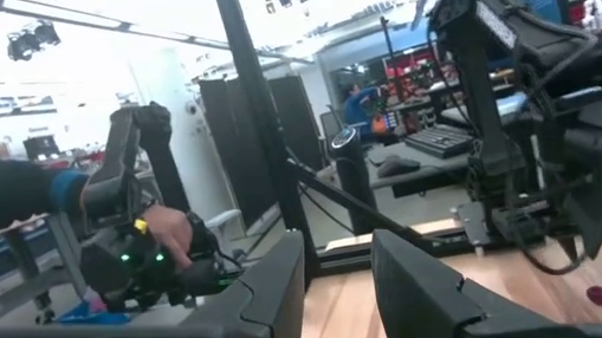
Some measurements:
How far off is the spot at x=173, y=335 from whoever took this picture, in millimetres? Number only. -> 35
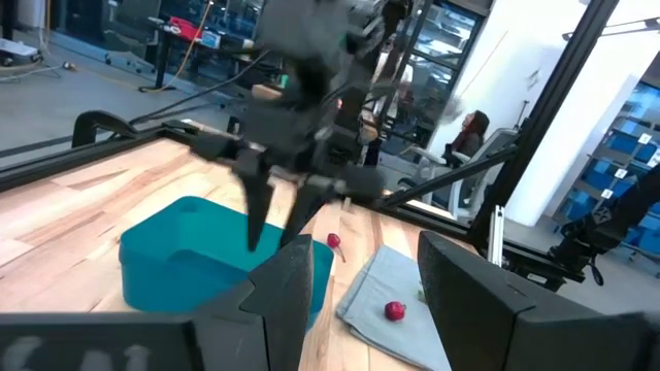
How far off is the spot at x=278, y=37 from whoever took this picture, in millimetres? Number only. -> 244
